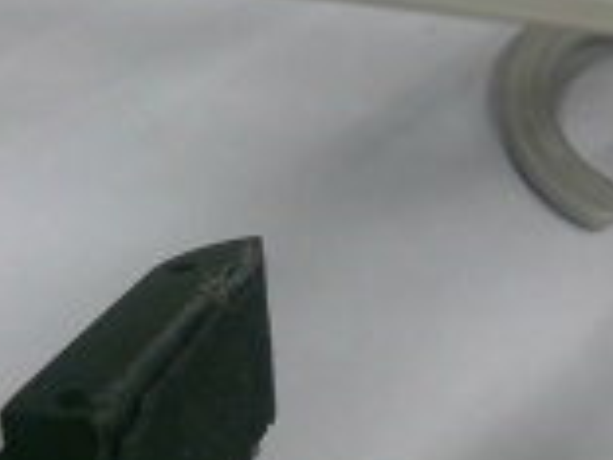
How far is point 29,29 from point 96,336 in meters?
0.131

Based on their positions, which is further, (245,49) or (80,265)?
(245,49)

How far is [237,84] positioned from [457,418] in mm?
84

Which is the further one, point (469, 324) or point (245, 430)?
point (469, 324)

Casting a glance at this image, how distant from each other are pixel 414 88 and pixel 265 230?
0.152 feet

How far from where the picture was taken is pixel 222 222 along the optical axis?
6.64 inches

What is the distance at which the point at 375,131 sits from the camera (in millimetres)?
179

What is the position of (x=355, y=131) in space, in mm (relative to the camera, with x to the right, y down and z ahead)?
(11, -20, 179)

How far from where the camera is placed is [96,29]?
195 mm

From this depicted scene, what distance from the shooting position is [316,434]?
146mm

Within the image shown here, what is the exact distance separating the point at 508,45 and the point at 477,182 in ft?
0.128

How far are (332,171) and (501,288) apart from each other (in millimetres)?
41

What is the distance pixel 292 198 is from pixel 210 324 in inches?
3.46

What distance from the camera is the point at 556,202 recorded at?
166 millimetres

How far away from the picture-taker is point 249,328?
0.311ft

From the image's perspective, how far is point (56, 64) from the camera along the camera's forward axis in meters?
0.190

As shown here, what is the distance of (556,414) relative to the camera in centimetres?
14.5

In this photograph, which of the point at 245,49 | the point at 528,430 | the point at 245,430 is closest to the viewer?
the point at 245,430

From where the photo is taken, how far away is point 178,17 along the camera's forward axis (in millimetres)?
196

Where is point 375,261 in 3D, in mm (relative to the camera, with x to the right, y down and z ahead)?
(13, 6, 163)

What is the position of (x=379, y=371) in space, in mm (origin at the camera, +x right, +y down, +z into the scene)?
(13, 25, 152)

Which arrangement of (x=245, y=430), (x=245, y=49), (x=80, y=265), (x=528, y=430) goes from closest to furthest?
1. (x=245, y=430)
2. (x=528, y=430)
3. (x=80, y=265)
4. (x=245, y=49)
